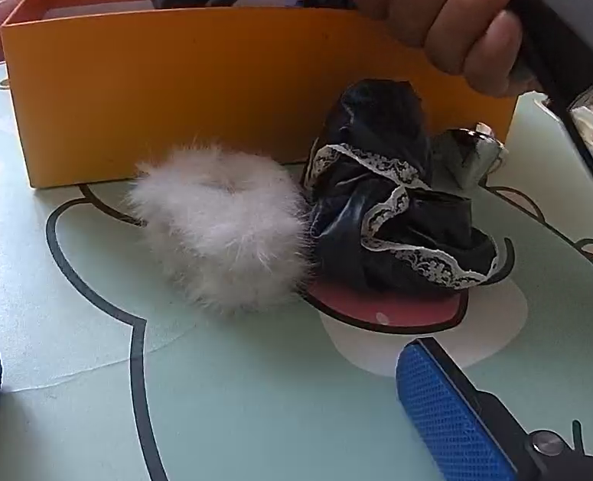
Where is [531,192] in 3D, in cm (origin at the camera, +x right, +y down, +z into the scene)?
(12.1, -2.2, 21.7)

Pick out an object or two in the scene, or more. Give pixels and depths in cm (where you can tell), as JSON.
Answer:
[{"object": "black lace cloth", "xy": [391, 186]}, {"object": "orange box", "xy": [199, 94], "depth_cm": 16.4}]

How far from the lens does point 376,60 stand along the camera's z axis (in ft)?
0.58

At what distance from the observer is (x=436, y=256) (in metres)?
0.13

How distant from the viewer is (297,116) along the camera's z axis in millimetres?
185

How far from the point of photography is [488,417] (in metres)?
0.09

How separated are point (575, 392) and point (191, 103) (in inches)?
6.75

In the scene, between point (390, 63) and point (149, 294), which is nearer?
point (149, 294)

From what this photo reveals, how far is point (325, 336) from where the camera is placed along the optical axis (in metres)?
0.14

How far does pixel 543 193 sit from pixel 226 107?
0.544 feet

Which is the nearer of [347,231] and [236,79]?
[347,231]

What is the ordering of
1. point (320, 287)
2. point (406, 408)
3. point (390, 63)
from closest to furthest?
point (406, 408), point (320, 287), point (390, 63)

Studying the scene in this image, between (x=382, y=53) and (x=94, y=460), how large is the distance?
17.3 cm

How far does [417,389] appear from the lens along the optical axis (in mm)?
112

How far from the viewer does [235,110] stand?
174 mm

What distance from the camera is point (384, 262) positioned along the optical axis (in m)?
0.14

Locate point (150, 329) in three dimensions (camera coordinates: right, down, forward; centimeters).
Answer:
(-4.2, 2.6, 12.9)
